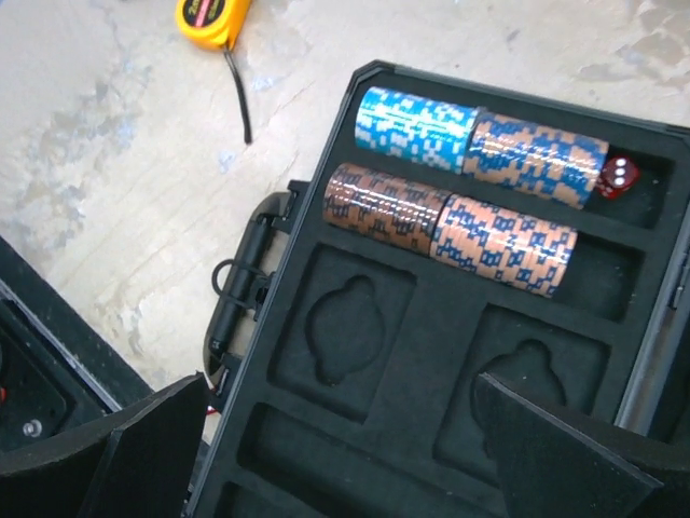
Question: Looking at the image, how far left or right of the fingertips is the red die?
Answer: From here, 151 millimeters to the right.

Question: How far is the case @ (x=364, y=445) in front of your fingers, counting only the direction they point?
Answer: Still 43 millimeters.

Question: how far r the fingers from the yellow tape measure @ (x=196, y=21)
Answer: Around 355 millimeters, I'd say.

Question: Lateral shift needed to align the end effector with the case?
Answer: Just about 12 millimeters to the right.

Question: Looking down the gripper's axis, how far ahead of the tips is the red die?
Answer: About 134 millimeters.

